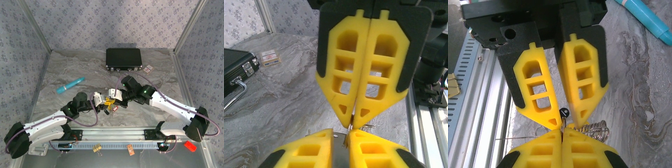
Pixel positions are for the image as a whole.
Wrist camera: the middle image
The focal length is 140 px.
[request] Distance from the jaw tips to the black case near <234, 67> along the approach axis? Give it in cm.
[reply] About 28.8 cm along the axis.
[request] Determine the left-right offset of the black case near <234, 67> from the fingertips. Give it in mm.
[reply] My estimate is 290 mm left.
